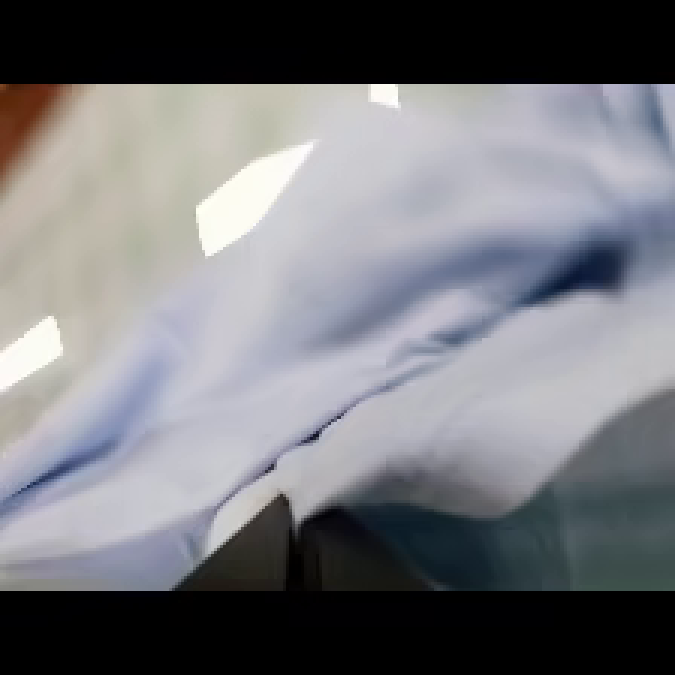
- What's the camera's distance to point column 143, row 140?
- ~512 mm
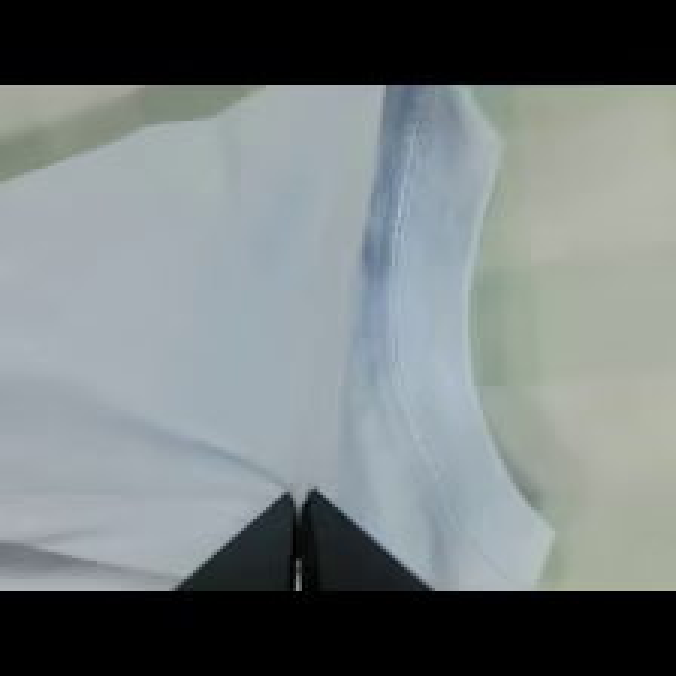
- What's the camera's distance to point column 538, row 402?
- ~235 mm
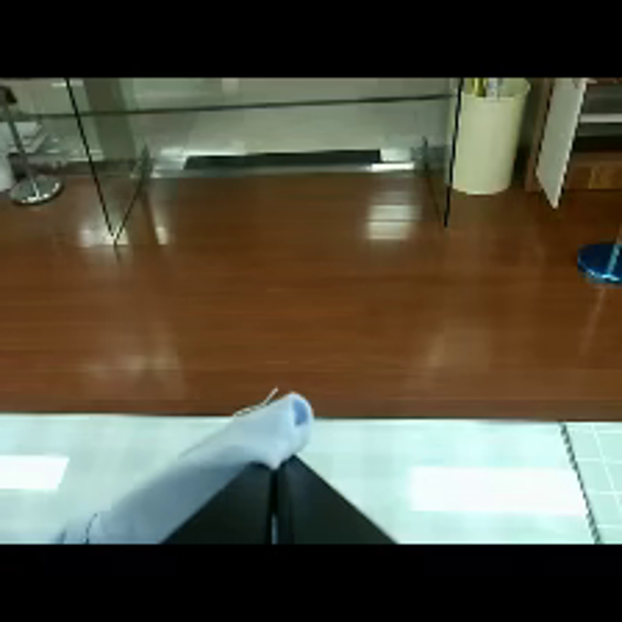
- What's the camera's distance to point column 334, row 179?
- ~1375 mm
